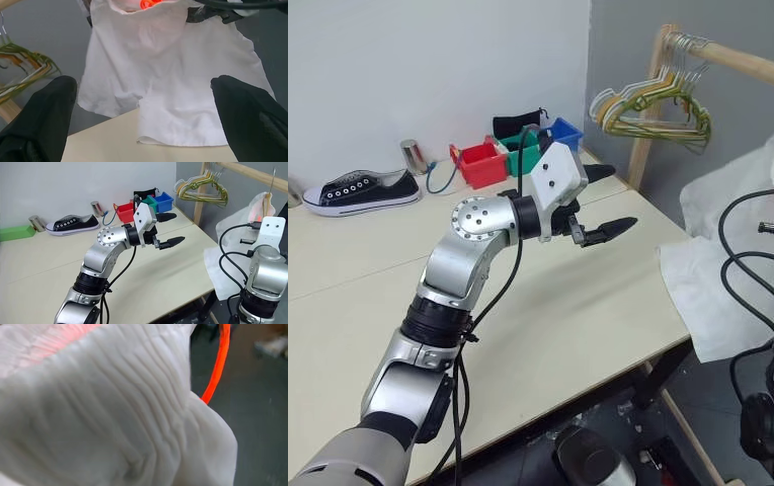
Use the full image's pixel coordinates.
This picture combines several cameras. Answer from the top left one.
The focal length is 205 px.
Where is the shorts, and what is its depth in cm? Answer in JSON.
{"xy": [169, 72], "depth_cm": 43.7}
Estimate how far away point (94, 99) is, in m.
0.497
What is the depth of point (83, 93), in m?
0.493
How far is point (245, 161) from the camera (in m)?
0.076
